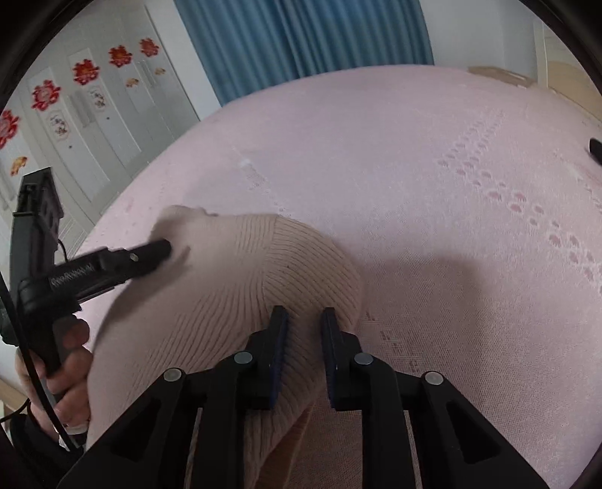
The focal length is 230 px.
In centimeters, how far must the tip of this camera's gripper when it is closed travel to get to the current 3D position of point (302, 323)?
1.2

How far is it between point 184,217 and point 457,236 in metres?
0.269

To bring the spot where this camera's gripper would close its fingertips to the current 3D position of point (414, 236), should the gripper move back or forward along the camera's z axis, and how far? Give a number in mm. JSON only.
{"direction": "forward", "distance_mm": 43}

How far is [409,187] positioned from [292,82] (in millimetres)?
1240

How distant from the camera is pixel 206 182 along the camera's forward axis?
1.186 ft

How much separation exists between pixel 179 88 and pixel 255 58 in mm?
902

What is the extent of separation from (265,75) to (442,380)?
2201mm

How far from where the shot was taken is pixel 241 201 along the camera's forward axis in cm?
27.8

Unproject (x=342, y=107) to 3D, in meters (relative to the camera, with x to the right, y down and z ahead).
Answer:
(0.082, -0.333, 0.440)

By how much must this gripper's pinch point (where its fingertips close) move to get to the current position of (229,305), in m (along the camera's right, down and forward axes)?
(-0.048, -0.006, 0.007)

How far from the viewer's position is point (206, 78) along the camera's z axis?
1626mm

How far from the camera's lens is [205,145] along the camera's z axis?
1.844ft

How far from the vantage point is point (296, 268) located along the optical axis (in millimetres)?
143

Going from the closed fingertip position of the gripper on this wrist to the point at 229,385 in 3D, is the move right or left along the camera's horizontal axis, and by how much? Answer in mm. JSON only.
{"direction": "left", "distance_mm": 25}

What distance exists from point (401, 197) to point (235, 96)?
219.1 cm

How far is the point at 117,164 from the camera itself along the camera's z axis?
121.1cm

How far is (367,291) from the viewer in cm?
15.5

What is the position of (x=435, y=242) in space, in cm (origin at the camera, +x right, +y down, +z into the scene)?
(10.2, -1.1, 16.2)

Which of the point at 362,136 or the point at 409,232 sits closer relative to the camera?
the point at 409,232

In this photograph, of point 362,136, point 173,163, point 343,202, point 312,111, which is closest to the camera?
point 343,202

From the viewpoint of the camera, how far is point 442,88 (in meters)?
0.448

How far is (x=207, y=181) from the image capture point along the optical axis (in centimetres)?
36.5

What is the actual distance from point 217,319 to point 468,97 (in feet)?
2.285

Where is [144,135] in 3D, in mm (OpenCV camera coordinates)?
(-1345, -1008, 1397)

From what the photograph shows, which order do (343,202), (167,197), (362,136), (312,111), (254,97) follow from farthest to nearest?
(254,97) → (312,111) → (167,197) → (362,136) → (343,202)

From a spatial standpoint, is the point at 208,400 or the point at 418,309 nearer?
the point at 208,400

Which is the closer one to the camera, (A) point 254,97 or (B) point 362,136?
(B) point 362,136
